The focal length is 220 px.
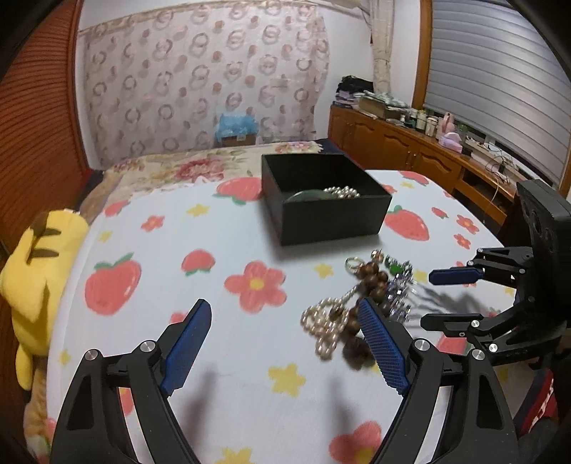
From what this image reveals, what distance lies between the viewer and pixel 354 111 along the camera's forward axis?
1678 mm

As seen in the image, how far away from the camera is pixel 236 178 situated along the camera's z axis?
345 mm

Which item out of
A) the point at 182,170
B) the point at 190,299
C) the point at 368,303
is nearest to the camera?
the point at 368,303

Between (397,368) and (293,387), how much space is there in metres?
0.092

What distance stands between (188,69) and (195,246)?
196.1 centimetres

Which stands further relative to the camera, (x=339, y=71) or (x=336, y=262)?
(x=339, y=71)

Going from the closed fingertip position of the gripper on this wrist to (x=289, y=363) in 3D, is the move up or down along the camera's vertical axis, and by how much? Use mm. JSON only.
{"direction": "down", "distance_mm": 53}

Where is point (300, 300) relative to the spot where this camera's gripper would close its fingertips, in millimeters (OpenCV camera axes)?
(13, 15, 55)

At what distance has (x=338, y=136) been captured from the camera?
6.654 feet

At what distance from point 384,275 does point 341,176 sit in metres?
0.190

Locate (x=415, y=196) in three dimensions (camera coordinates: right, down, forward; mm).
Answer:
(242, -86, 351)

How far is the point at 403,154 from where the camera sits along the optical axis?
1.326 m

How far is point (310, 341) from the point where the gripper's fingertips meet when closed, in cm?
5.3

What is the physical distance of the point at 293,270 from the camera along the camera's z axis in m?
0.210

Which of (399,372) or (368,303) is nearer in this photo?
(399,372)

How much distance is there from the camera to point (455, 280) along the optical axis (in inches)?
6.70

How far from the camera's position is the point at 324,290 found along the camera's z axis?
0.194 m

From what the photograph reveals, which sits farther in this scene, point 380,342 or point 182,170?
point 182,170

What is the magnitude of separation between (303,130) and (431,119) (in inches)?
49.21

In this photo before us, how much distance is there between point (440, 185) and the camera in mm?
1098

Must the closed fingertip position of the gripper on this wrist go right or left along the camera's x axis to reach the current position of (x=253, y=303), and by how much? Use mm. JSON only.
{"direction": "left", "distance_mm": 27}

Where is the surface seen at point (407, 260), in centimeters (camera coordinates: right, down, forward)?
(14.2, 2.0, 22.8)

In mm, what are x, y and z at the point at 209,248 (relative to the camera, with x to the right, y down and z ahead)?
(-82, 6, 225)

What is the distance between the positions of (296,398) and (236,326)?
2.89 inches

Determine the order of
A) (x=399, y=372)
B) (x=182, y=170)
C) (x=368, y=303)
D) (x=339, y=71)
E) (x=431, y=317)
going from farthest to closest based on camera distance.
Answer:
1. (x=339, y=71)
2. (x=182, y=170)
3. (x=431, y=317)
4. (x=368, y=303)
5. (x=399, y=372)

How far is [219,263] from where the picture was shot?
0.211 m

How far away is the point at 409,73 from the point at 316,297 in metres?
2.232
